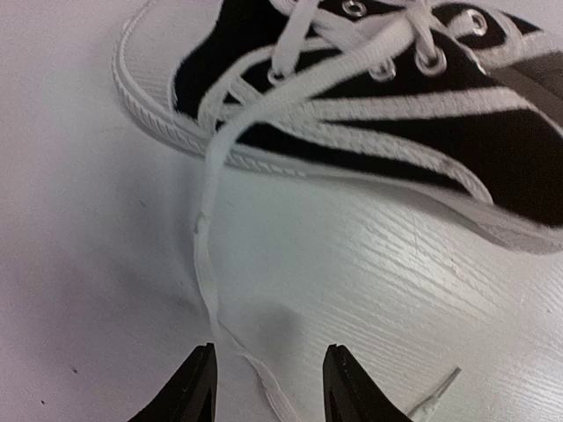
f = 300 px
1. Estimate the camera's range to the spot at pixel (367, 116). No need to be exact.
~0.08 m.
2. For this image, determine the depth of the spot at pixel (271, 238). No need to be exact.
~0.13 m.
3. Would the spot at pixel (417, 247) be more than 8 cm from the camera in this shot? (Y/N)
Y.
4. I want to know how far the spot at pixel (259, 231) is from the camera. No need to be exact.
~0.13 m.
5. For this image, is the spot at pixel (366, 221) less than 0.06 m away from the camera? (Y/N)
N.
